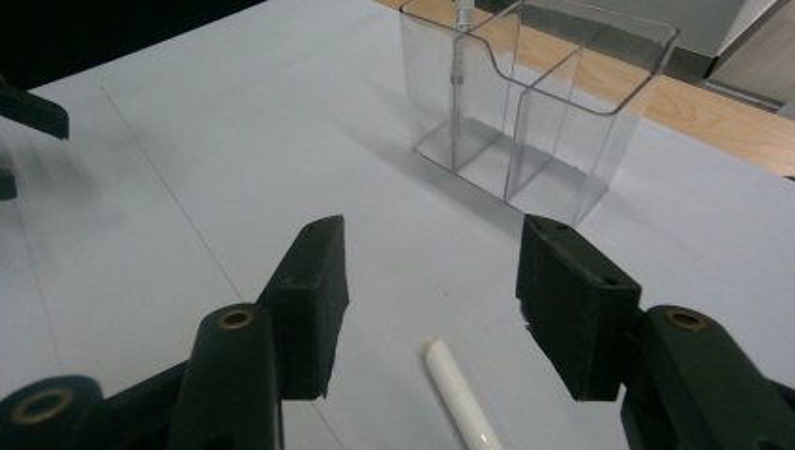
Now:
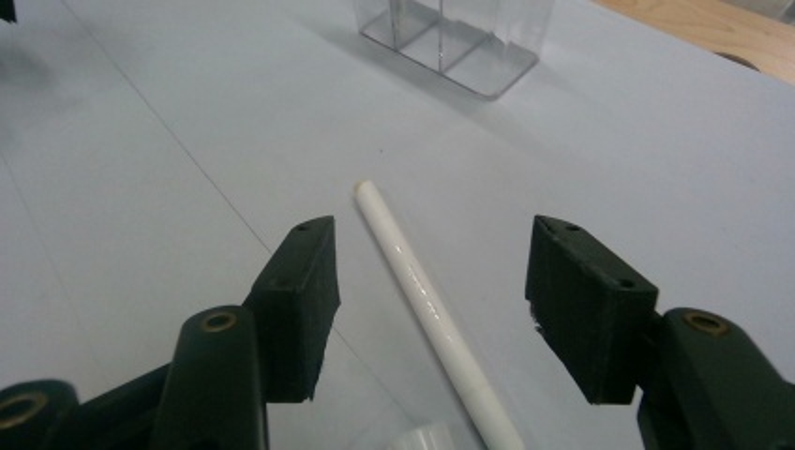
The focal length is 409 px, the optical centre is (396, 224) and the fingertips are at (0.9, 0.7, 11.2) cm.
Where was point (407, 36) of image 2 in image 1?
[465, 156]
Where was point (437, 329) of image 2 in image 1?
out of view
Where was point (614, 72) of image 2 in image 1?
[692, 201]
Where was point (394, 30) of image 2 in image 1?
[454, 150]
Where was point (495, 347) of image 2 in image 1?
out of view
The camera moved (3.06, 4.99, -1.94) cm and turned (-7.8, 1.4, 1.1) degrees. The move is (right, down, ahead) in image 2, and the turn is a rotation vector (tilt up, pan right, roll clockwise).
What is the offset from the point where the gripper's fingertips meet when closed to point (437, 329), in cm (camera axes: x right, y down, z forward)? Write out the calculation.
Same point in image 1: out of view, so can't triangulate
Depth ~ 17.7 cm
Right of the camera = (x - centre x) * depth / focal length = (437 - 396) * 17.7 / 409 = 1.8 cm
Down from the camera = (y - centre y) * depth / focal length = (329 - 224) * 17.7 / 409 = 4.5 cm
From the fingertips = (right, down, depth) - fingertips = (1.8, 4.5, 17.7) - (0.9, 0.7, 11.2) = (0.9, 3.8, 6.5) cm
Would the fingertips close on that exact spot? no
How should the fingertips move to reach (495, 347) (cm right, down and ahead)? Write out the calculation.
Same point in image 1: out of view, so can't triangulate
Depth ~ 18.0 cm
Right of the camera = (x - centre x) * depth / focal length = (495 - 396) * 18.0 / 409 = 4.4 cm
Down from the camera = (y - centre y) * depth / focal length = (347 - 224) * 18.0 / 409 = 5.4 cm
From the fingertips = (right, down, depth) - fingertips = (4.4, 5.4, 18.0) - (0.9, 0.7, 11.2) = (3.5, 4.7, 6.8) cm
Would the fingertips close on that exact spot? no
